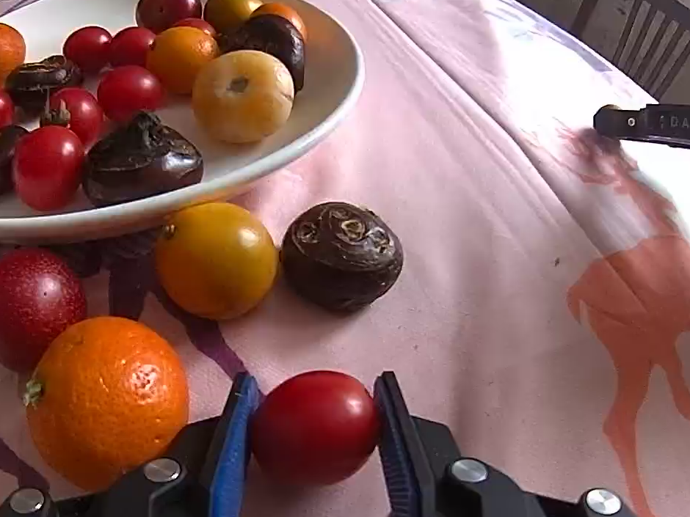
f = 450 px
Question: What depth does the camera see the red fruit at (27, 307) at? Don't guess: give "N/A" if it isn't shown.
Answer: Looking through the camera, the red fruit at (27, 307) is about 10.9 centimeters away.

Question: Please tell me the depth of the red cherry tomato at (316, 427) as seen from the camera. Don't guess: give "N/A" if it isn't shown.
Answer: From where the picture was taken, the red cherry tomato at (316, 427) is about 9.7 centimeters away.

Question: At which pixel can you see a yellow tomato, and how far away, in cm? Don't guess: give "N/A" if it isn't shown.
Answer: (216, 259), 12.6 centimeters

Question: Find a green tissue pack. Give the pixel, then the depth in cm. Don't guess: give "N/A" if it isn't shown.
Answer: N/A

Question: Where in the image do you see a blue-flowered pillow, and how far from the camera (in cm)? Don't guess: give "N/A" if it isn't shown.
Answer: N/A

